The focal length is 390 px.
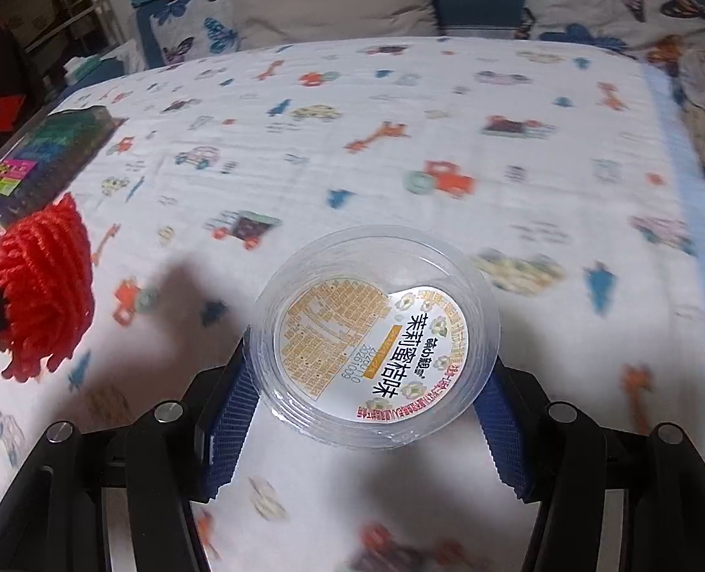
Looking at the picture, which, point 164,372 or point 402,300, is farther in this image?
point 164,372

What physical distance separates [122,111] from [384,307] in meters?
0.544

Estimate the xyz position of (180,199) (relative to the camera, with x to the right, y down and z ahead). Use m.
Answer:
(-0.138, -0.066, 0.289)

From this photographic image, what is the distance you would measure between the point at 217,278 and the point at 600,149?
279 mm

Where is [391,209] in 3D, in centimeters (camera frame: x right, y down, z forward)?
(2.4, -4.7, 23.7)

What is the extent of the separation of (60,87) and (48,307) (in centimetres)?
180.8

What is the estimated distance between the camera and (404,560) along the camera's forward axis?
0.128 metres

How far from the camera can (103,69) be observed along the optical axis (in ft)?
4.045

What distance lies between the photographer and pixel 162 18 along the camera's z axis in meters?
1.078

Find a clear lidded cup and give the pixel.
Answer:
(377,333)

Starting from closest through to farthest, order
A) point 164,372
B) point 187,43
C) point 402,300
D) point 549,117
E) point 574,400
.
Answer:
point 402,300, point 574,400, point 164,372, point 549,117, point 187,43

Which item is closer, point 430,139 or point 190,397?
point 190,397

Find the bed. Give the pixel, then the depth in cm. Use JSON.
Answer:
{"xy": [489, 180], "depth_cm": 23.6}

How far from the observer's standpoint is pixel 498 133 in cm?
26.2

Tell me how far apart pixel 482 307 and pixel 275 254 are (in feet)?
0.508

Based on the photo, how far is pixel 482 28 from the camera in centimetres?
87.9

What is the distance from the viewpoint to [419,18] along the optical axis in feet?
2.826

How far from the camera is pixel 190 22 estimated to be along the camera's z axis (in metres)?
1.047

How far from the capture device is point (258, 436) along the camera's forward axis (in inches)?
6.72
